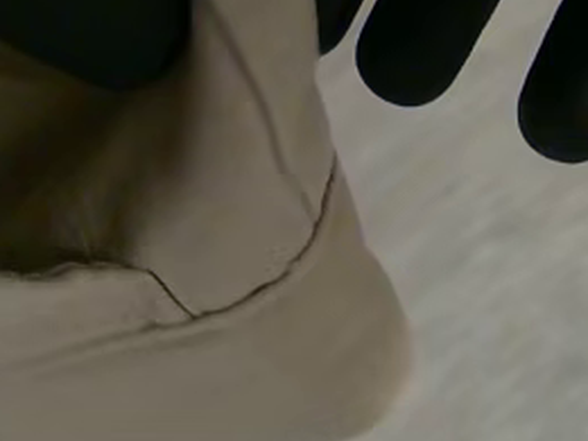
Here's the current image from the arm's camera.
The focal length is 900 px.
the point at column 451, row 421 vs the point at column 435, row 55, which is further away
The farther one is the point at column 451, row 421.
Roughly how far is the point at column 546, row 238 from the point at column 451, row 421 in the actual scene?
Just about 14.1 cm.
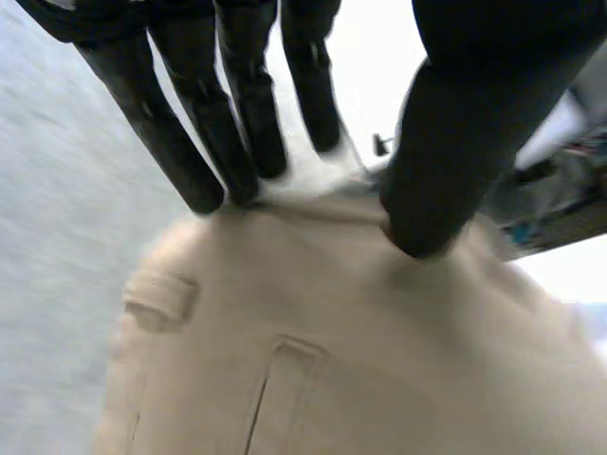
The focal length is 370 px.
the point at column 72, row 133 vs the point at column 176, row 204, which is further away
The farther one is the point at column 176, row 204.
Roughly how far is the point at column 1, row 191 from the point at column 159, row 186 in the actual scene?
Just about 33.3 cm.
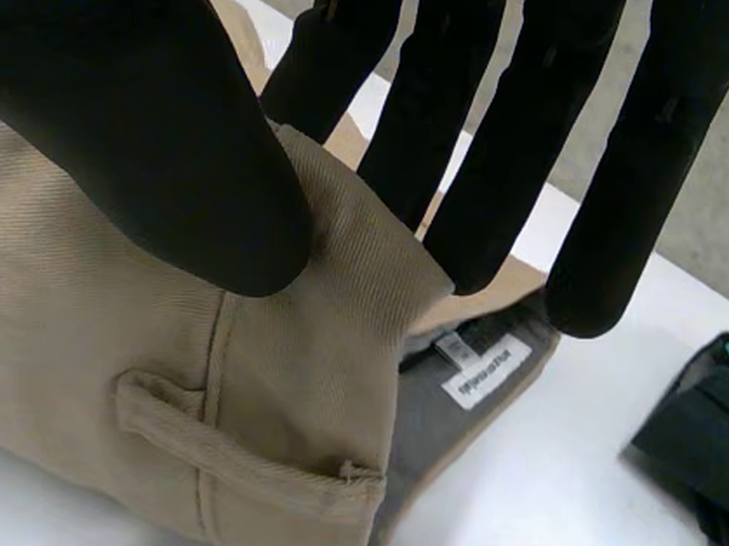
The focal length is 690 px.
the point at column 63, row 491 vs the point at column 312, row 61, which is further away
The farther one is the point at column 63, row 491.
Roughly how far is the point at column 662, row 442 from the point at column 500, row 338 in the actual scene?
Just about 9.3 cm.
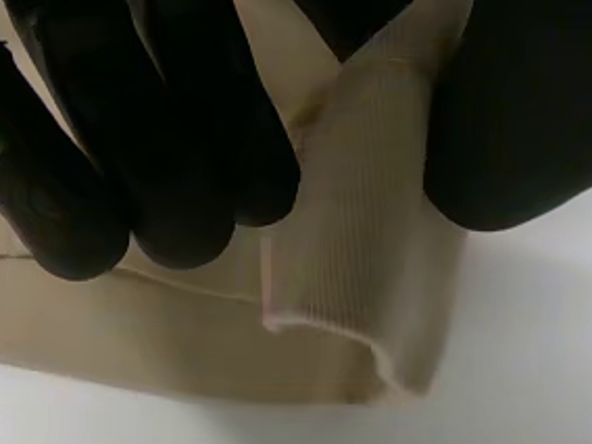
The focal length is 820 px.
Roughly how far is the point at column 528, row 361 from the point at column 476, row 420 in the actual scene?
Just about 2.1 cm.
